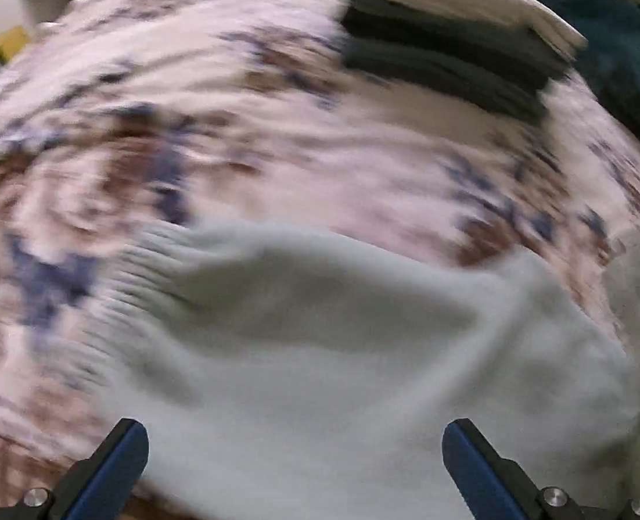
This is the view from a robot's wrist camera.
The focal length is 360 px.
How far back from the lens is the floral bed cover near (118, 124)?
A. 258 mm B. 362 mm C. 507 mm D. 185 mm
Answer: B. 362 mm
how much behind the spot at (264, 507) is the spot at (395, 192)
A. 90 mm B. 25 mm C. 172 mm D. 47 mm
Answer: C. 172 mm
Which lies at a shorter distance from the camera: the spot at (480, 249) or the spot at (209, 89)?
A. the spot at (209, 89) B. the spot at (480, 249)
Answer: B. the spot at (480, 249)
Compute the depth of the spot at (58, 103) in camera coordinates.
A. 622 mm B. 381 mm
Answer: B. 381 mm
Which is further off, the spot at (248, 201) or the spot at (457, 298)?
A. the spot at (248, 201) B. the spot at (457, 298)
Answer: A. the spot at (248, 201)
